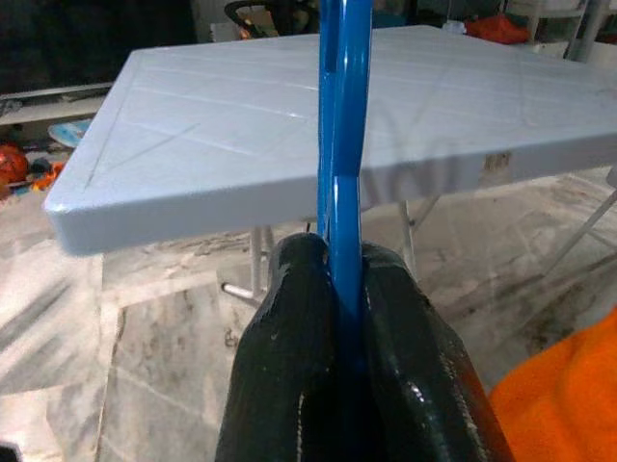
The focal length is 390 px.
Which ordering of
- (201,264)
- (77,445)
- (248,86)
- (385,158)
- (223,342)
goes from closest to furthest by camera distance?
1. (385,158)
2. (248,86)
3. (77,445)
4. (223,342)
5. (201,264)

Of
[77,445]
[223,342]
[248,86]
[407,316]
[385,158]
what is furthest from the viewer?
[223,342]

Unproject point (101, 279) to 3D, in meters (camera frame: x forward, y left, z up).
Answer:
(1.285, 0.691, -0.168)

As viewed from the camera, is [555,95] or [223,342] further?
[223,342]

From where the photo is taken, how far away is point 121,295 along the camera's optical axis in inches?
48.13

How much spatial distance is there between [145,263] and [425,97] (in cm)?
114.9

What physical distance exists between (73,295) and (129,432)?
1.813 ft

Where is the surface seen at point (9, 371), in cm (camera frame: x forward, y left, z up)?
(101.3, 78.5, -37.2)

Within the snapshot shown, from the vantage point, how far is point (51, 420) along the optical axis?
2.966 feet

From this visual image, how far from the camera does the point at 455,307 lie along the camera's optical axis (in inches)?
46.05

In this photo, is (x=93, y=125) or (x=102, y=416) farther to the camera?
(x=102, y=416)

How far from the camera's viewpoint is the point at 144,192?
31.1 cm

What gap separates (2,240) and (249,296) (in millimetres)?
1039

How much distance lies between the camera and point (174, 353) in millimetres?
1044

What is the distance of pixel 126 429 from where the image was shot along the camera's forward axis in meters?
0.883

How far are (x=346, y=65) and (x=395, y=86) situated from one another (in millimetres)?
517

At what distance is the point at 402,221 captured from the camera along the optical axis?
92.3cm

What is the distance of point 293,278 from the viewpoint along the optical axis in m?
0.074

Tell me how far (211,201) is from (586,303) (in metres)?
1.290

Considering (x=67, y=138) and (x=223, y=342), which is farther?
(x=67, y=138)

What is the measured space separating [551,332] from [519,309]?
104 millimetres

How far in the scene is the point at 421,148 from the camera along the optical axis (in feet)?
1.204

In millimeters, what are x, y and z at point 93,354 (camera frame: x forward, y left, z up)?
(1045, 586, -340)
